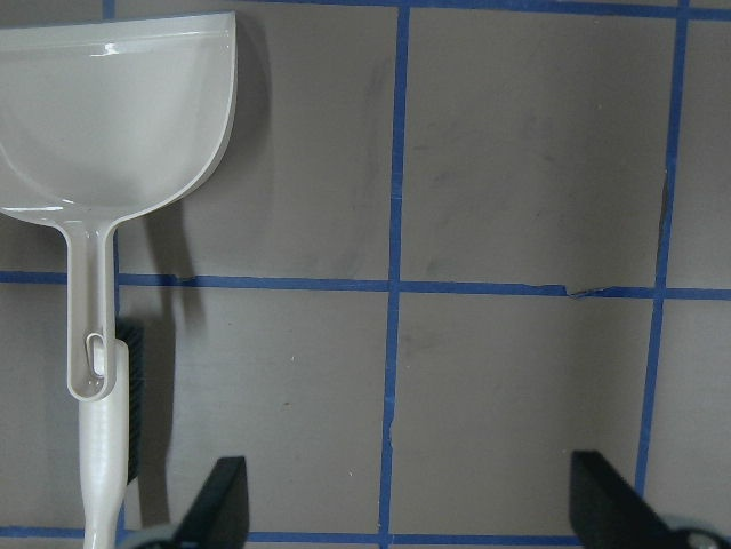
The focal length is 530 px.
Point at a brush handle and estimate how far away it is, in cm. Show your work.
Position in the image: (103, 418)
Edges: (80, 444), (128, 444)
Apparent span = 128 − 80 = 48 px
True span ≈ 3.6 cm
Distance = focal length × true span ÷ apparent span = 530 × 3.6 ÷ 48 = 39.8 cm
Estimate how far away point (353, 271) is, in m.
0.459
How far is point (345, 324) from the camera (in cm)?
46.3
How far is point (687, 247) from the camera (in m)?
0.464
